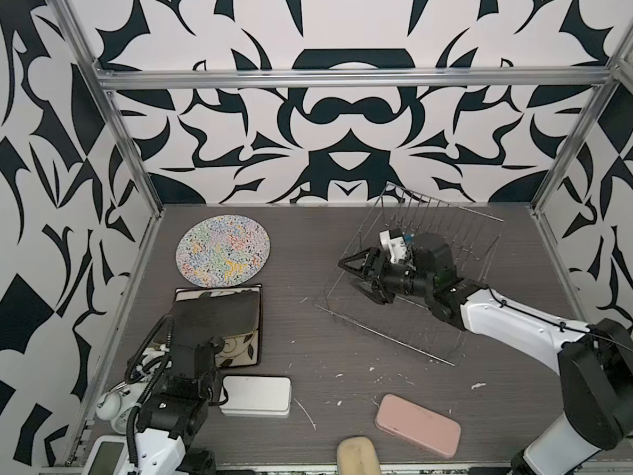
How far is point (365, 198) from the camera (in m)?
1.272
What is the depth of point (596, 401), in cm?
45.5
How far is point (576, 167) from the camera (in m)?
1.123
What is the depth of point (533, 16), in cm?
87.4
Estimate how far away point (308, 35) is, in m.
0.907
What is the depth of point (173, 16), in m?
0.867
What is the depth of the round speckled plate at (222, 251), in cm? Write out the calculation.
Edge pixels: (175, 251), (270, 251)
Actual size ~ 26.3 cm
Apparent size = 270 - 175 = 95 px
Focal length ~ 400 px
Depth = focal length * actual size / apparent size = 400 * 26.3 / 95 = 110.7 cm
